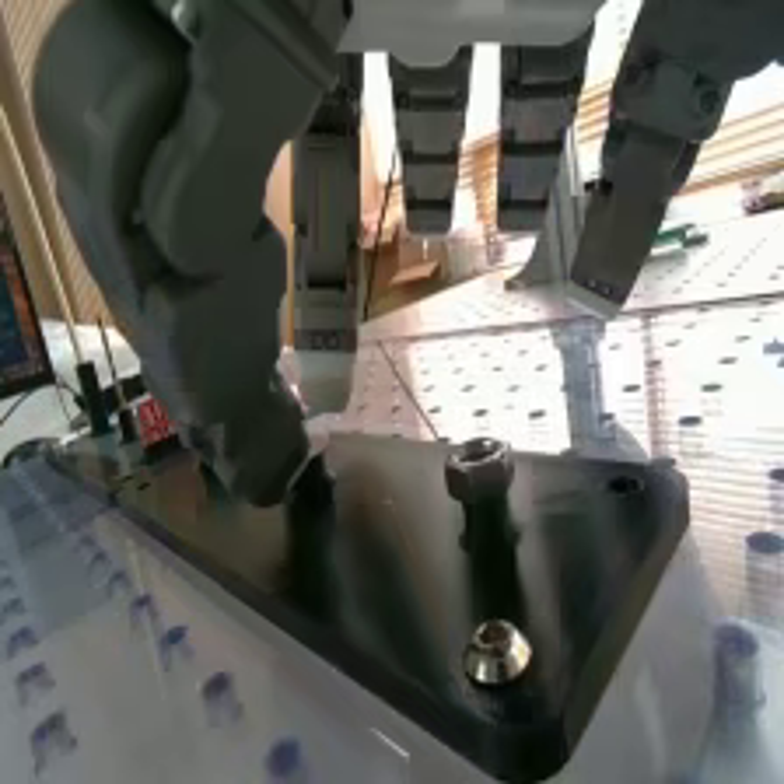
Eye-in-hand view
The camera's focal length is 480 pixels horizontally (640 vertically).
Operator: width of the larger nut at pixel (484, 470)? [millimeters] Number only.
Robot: 13
